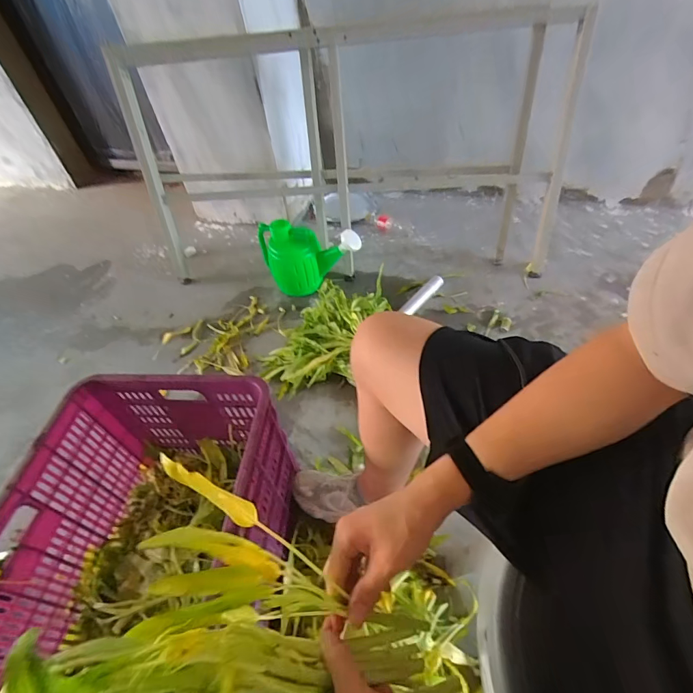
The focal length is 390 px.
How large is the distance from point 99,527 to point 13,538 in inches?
12.24

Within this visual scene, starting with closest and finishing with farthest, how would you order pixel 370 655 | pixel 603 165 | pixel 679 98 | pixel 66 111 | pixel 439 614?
1. pixel 370 655
2. pixel 439 614
3. pixel 679 98
4. pixel 603 165
5. pixel 66 111

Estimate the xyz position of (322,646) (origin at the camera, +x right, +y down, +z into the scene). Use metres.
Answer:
(-0.020, 0.260, 0.341)

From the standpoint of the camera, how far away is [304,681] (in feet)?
1.038

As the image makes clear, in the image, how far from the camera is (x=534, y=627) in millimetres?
407

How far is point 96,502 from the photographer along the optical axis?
0.825 metres

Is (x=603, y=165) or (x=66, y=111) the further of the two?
(x=66, y=111)

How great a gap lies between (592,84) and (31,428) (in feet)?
7.139

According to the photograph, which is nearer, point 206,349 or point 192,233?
point 206,349

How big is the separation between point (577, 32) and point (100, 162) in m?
2.172

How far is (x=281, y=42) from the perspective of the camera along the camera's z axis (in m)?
1.053

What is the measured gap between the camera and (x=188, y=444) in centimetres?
96.3

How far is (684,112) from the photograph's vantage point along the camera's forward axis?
1400 millimetres

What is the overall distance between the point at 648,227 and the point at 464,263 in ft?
2.540

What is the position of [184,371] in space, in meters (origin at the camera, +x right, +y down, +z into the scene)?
(-0.524, 0.081, 1.270)

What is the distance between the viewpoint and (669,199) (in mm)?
1630

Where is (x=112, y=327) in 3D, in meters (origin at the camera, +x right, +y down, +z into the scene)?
(-0.852, -0.071, 1.432)

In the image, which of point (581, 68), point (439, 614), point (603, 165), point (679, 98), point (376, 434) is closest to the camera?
point (376, 434)

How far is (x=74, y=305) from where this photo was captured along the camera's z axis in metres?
1.493

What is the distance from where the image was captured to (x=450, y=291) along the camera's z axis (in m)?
1.416

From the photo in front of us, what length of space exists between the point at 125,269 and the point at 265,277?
534 mm

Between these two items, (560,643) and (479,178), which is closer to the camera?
(560,643)

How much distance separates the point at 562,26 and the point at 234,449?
1.411m
